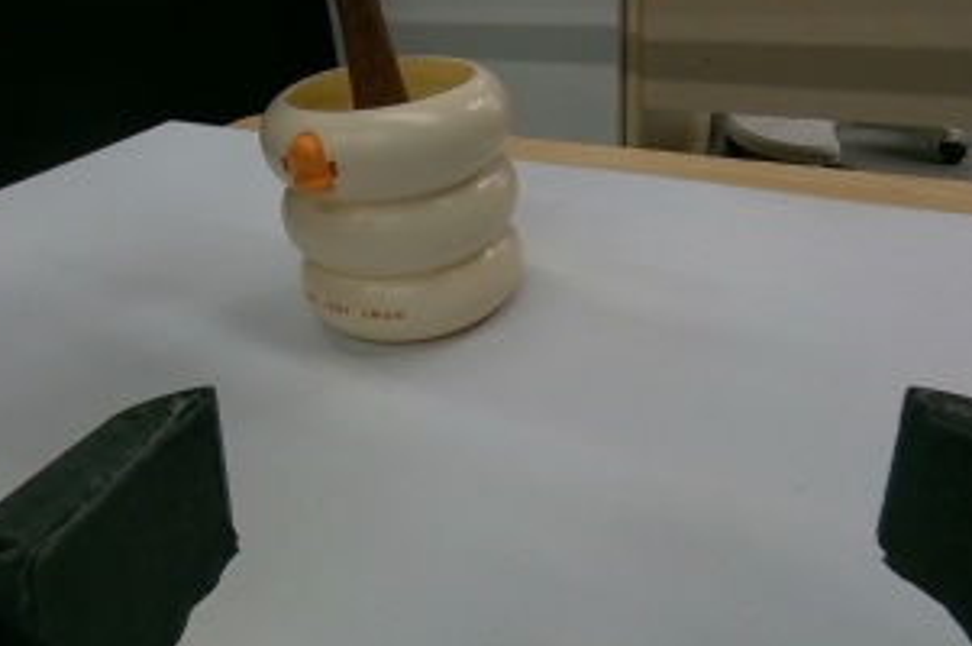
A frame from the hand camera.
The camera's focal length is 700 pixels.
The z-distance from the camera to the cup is 26.8 centimetres.
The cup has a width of 9.8 centimetres.
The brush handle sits 27.9 centimetres from the camera.
